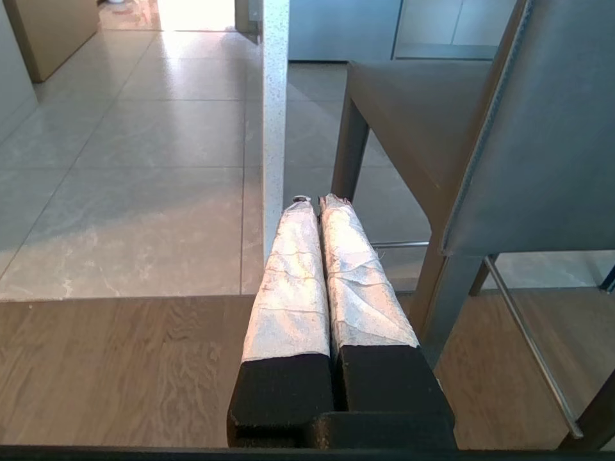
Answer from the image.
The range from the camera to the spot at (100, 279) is 1.0 m.
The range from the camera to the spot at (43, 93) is 1.9 m.
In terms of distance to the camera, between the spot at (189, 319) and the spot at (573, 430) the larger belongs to the spot at (189, 319).
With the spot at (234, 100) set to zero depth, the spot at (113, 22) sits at 0.9 m.
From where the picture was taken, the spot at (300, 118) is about 1.8 m away.
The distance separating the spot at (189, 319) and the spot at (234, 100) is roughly 1.3 m.
